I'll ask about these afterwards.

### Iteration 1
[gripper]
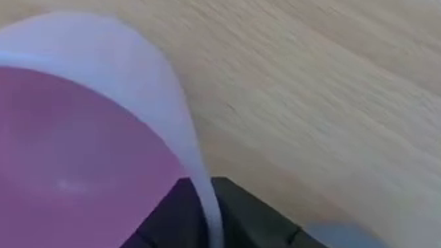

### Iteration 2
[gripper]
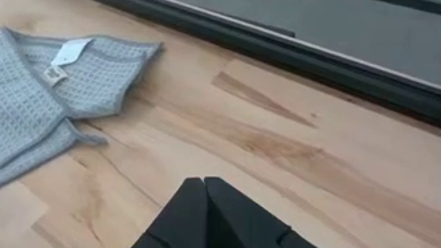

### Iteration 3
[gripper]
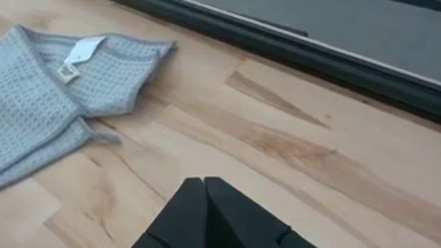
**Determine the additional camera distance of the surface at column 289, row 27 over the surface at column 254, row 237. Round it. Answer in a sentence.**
Subtracting the depth of the surface at column 254, row 237 from that of the surface at column 289, row 27 gives 178 centimeters.

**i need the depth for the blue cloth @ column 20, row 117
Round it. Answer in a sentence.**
The depth of the blue cloth @ column 20, row 117 is 38 centimeters.

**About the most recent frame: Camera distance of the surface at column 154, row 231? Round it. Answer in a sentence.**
Seen from the camera, the surface at column 154, row 231 lies at a depth of 7 centimeters.

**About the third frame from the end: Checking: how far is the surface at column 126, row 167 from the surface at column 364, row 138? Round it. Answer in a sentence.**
Taking depth into account, the surface at column 126, row 167 and the surface at column 364, row 138 are 10 centimeters apart.

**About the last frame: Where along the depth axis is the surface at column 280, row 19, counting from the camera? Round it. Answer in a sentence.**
Seen from the camera, the surface at column 280, row 19 lies at a depth of 190 centimeters.

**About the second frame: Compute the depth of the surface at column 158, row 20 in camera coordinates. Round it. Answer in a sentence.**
Along the camera's viewing axis, the surface at column 158, row 20 is 48 centimeters out.

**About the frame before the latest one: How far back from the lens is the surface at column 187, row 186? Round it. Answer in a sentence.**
The surface at column 187, row 186 sits 10 centimeters from the camera.

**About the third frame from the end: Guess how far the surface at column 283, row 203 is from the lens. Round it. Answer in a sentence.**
The surface at column 283, row 203 sits 19 centimeters from the camera.

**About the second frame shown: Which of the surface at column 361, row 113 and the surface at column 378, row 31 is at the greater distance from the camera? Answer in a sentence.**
Seen from the camera, of the surface at column 361, row 113 and the surface at column 378, row 31 the further one is the surface at column 378, row 31.

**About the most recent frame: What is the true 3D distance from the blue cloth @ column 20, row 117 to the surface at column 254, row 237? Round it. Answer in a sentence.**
The actual distance between the blue cloth @ column 20, row 117 and the surface at column 254, row 237 is close to 37 centimeters.

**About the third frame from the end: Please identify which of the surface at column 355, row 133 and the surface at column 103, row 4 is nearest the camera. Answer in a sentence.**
Between the surface at column 355, row 133 and the surface at column 103, row 4, the one closer to the camera is the surface at column 103, row 4.

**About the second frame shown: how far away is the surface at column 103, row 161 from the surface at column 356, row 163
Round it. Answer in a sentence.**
A straight line from the surface at column 356, row 163 to the surface at column 103, row 161 would be 20 centimeters long.

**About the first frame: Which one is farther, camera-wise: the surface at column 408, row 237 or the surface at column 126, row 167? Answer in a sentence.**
Checking the surface at column 408, row 237 against the surface at column 126, row 167, the farther from the camera turns out to be the surface at column 408, row 237.

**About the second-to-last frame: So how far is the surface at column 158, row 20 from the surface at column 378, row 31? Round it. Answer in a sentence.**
The actual distance between the surface at column 158, row 20 and the surface at column 378, row 31 is close to 148 centimeters.

